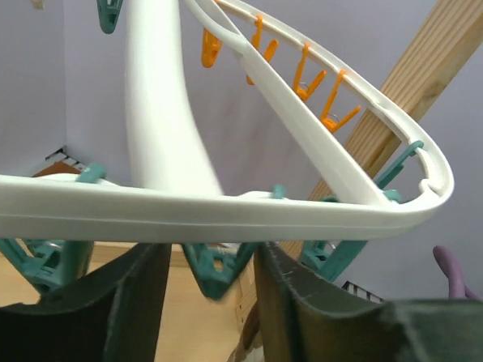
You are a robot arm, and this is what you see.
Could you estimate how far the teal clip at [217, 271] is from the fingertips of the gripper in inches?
1.3
